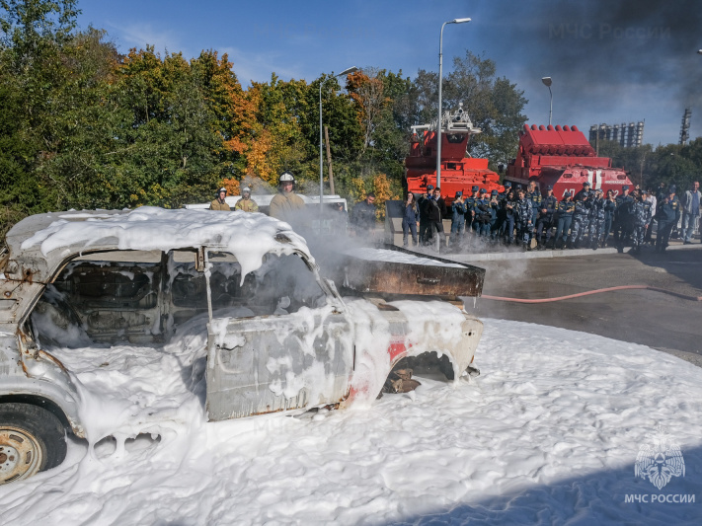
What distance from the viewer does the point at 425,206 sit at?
13.3m

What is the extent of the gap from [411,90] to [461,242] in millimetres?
33224

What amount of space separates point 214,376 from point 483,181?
15974 mm

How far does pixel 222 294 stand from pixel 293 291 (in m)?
0.90

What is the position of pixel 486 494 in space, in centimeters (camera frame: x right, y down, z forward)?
(84, 144, 290)

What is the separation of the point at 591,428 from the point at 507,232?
11.4 metres

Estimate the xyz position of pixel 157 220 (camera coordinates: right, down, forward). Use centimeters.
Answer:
(-150, -33, 357)

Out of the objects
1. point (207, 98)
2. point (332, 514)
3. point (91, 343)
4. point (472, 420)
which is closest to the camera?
point (332, 514)

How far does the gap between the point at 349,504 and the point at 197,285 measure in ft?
9.48

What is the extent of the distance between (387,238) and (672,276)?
7.36 m

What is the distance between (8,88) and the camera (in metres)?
11.2

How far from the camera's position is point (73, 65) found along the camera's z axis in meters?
19.8

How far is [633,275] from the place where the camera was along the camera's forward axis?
10932mm

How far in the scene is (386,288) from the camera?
4103 millimetres

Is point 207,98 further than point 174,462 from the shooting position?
Yes

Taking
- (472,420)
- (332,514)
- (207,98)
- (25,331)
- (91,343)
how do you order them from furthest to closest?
(207,98)
(91,343)
(472,420)
(25,331)
(332,514)

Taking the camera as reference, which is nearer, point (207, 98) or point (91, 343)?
point (91, 343)

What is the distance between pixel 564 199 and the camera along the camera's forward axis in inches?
561

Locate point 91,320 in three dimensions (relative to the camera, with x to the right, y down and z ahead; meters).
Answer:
(-2.60, 0.57, 4.59)

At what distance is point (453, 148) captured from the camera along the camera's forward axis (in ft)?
60.0

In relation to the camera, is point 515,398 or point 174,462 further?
point 515,398

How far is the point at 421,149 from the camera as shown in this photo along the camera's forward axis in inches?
752

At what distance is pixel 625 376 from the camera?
15.7 feet
